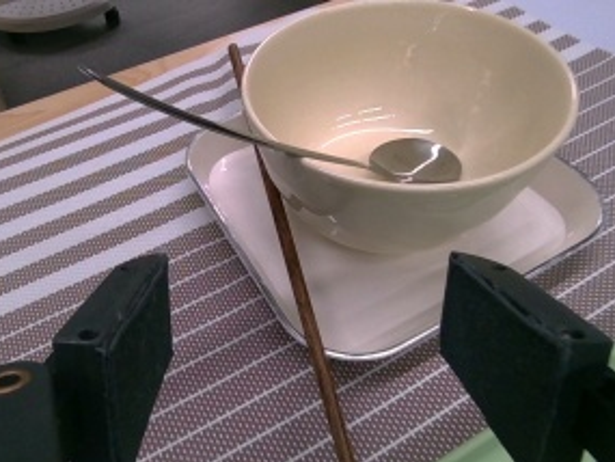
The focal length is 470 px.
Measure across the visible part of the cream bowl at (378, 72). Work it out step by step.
Actual size: about 11.9 cm
Edge pixels: (272, 180), (545, 44)
Size in pixels = sqrt((545 - 272)^2 + (180 - 44)^2) = 305 px
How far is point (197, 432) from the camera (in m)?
0.17
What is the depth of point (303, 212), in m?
0.19
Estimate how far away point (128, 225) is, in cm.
23.2
